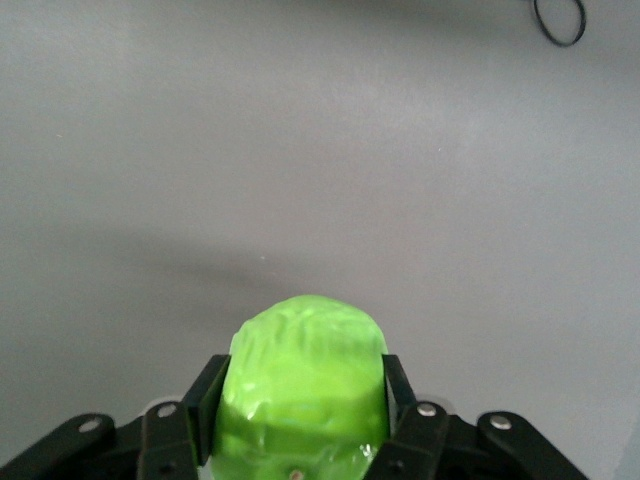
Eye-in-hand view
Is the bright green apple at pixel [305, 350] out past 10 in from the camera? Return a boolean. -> False
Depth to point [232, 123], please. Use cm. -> 47.0
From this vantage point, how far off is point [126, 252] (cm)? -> 50.3
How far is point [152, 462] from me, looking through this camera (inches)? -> 3.3
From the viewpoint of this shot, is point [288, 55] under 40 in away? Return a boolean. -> True
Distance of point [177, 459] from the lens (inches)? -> 3.4
